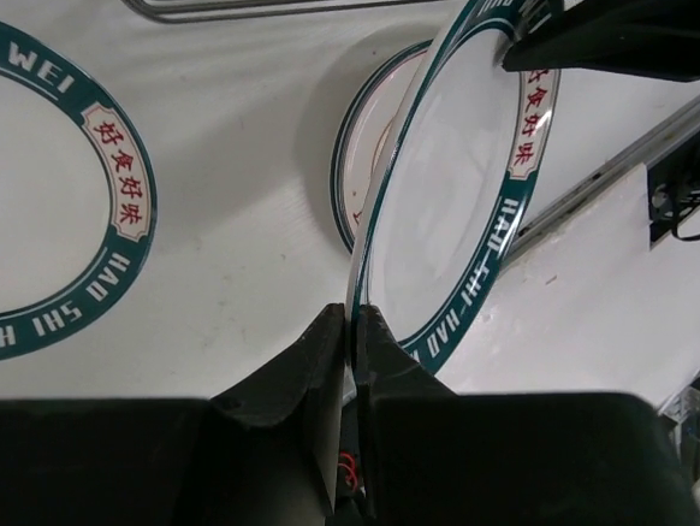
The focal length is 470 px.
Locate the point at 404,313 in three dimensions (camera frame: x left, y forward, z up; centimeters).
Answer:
(-2.5, 21.1, -2.3)

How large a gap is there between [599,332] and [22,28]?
0.653 meters

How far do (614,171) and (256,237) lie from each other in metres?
0.411

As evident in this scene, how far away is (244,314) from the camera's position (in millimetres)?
364

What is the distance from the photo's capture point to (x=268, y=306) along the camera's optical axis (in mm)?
371

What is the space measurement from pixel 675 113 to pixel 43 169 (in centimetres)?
62.4

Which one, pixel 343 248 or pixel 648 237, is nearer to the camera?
pixel 343 248

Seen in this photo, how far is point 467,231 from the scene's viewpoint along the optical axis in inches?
9.46

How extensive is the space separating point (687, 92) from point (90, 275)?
2.079 ft

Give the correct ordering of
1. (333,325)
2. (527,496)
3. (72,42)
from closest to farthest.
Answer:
(527,496) → (333,325) → (72,42)

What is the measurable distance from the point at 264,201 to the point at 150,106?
94mm

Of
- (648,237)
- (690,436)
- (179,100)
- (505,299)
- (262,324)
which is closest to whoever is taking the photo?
(179,100)

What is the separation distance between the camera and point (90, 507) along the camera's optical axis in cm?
3.0

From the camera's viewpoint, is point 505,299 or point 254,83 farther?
point 505,299

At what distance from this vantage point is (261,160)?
0.330 m

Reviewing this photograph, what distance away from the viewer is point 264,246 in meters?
0.352

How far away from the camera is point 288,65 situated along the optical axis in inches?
12.42

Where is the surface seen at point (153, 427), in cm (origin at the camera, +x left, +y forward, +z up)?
(1.4, 3.3, -1.2)

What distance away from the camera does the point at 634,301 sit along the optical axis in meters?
0.624

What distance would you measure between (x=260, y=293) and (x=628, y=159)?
437 mm

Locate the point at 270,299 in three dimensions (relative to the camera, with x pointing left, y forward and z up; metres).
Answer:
(0.062, 0.370, -0.028)

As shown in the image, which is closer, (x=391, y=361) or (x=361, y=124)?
(x=391, y=361)

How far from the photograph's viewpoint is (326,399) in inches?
3.66
